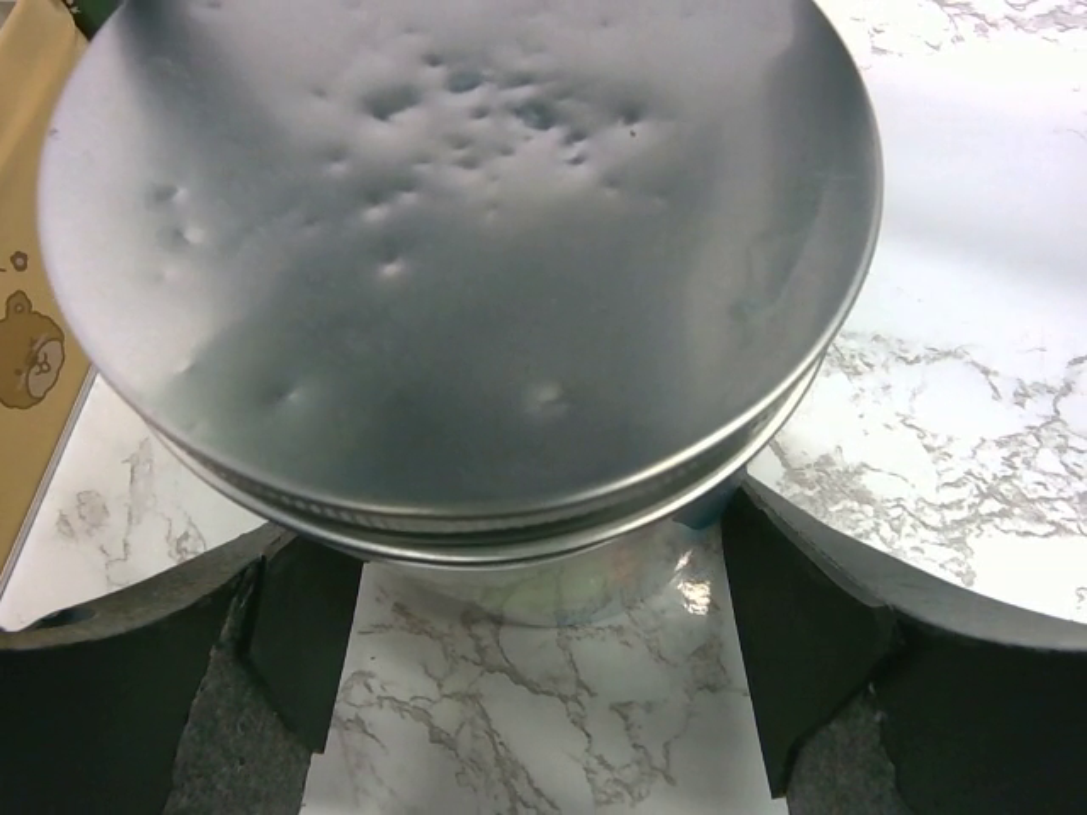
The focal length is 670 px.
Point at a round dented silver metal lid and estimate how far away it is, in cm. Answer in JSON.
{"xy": [466, 262], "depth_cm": 6.1}
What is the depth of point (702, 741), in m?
0.136
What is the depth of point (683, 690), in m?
0.140
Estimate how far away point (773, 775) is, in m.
0.117
